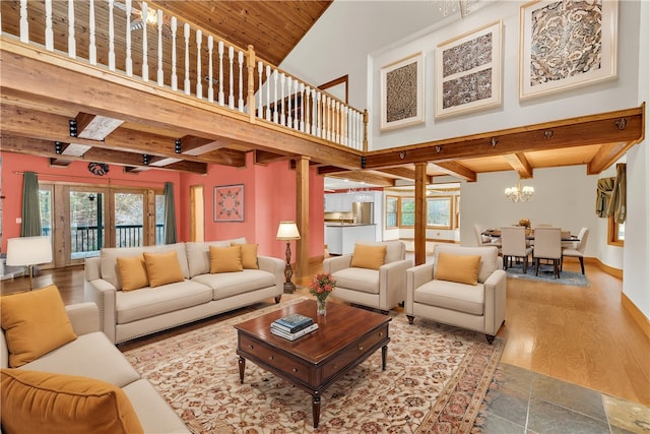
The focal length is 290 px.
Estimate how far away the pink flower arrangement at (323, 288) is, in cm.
235.2
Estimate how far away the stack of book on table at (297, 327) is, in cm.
210.0
